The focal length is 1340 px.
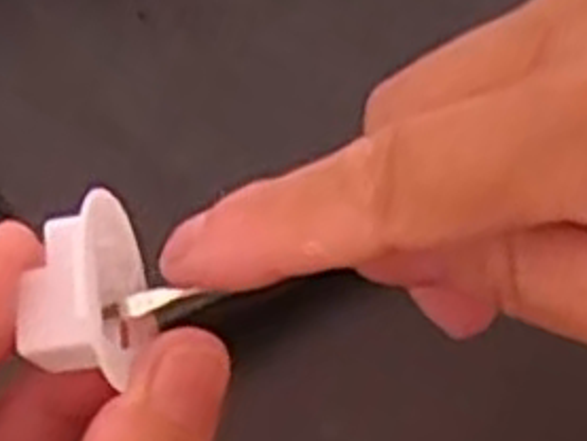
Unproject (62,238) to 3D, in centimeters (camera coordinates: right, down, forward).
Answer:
(-3.7, 0.3, 21.8)

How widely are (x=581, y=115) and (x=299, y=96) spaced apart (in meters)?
0.200

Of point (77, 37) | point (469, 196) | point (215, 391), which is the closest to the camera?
point (469, 196)

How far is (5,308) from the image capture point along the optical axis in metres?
0.212

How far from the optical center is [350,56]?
387mm

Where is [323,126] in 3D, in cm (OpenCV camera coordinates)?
(0.8, -2.6, 37.2)

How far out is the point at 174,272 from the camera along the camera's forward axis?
0.742 feet

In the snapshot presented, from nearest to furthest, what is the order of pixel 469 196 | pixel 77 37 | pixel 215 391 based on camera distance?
pixel 469 196 → pixel 215 391 → pixel 77 37

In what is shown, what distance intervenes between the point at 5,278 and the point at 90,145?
0.565 ft

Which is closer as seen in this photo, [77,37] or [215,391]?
[215,391]

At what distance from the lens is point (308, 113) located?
376mm

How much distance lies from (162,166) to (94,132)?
27mm

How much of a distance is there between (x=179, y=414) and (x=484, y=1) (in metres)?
0.217

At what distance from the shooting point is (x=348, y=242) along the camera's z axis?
0.677 feet

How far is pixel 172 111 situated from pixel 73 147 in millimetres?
30

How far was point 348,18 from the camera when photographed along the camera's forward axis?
39.8 cm

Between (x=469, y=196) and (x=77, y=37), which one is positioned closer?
(x=469, y=196)

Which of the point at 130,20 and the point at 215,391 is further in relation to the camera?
the point at 130,20

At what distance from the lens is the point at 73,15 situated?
0.411 metres

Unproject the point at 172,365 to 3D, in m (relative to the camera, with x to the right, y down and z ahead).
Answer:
(-0.020, 0.024, 0.219)

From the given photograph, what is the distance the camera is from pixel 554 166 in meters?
0.189

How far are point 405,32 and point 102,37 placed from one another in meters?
0.090

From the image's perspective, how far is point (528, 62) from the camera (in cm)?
20.0
